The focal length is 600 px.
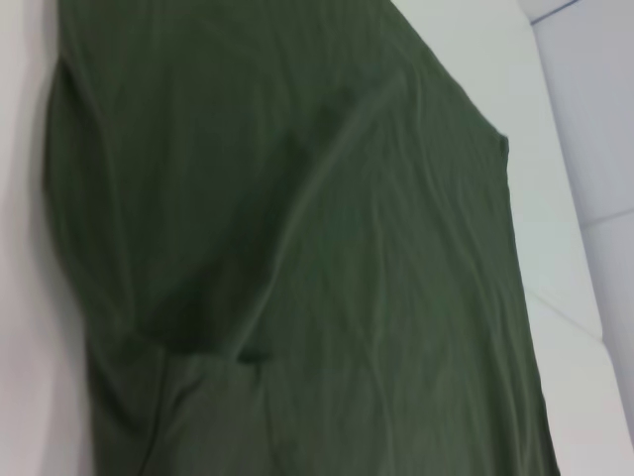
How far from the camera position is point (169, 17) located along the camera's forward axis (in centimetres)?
31.0

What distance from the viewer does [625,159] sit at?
866mm

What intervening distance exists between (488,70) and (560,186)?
21.6cm

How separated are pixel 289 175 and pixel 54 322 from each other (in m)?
0.17

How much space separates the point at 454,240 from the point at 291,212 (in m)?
0.22

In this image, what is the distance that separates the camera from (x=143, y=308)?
0.24 metres

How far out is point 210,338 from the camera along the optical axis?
249mm

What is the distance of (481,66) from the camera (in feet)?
2.39

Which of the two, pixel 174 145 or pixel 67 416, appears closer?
pixel 67 416

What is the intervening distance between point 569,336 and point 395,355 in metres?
0.37

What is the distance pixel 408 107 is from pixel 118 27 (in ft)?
0.96

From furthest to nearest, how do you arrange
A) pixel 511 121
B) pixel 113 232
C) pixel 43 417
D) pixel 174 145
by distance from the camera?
pixel 511 121, pixel 174 145, pixel 113 232, pixel 43 417

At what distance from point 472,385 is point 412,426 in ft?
0.32

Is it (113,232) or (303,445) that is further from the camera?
(303,445)

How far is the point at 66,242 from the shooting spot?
218 mm

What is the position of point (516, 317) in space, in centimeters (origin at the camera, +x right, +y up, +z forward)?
(19.0, -7.1, 56.1)

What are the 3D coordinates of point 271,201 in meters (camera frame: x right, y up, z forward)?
(-0.021, 0.022, 0.327)

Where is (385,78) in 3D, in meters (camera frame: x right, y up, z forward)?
(0.062, 0.133, 0.497)

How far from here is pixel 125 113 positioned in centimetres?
26.6

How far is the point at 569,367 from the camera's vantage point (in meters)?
0.64

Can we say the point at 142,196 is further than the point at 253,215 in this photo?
No

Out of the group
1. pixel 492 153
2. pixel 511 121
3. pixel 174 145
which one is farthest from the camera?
pixel 511 121

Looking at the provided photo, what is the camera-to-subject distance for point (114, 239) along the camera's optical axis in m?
0.23
